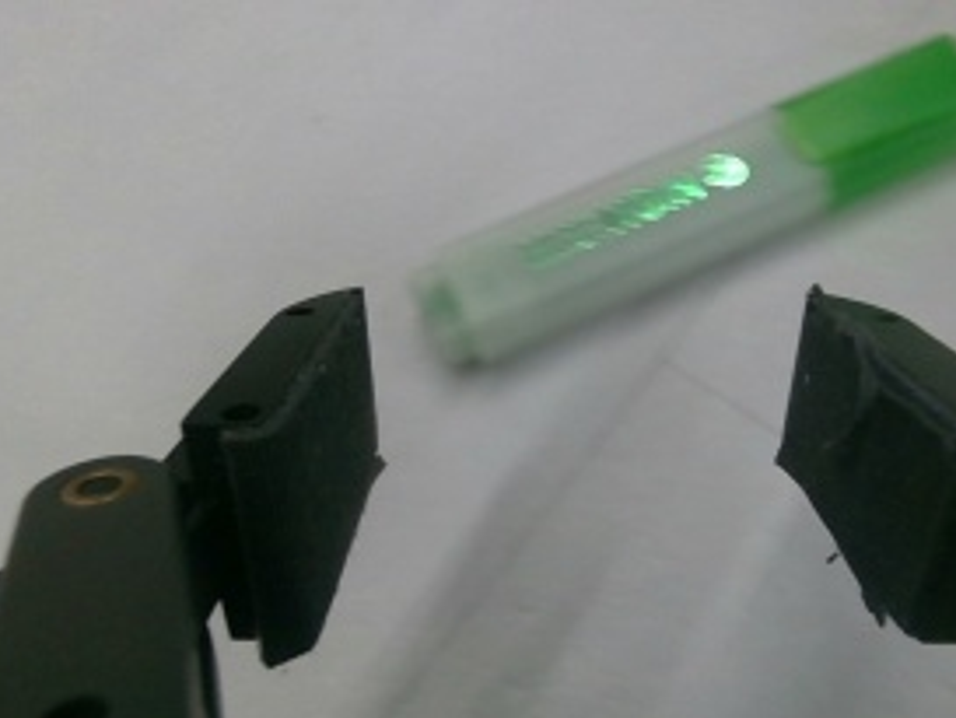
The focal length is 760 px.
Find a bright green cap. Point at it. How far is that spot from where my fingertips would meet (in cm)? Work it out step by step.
Where the fingertips would meet: pixel (566, 387), depth ≈ 10.8 cm
Bright green cap: pixel (905, 113), depth ≈ 14.5 cm
Forward = object depth − fingertip depth = 14.5 − 10.8 = 3.7 cm
Right of the fingertips ≈ 6.7 cm
Down from the fingertips ≈ -5.4 cm
Straight-line distance = √(forward² + right² + down²) = √(3.7² + 6.7² + (-5.4)²) = 9.4 cm
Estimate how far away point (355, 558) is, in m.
0.145
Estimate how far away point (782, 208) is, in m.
0.147
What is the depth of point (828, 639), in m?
0.130
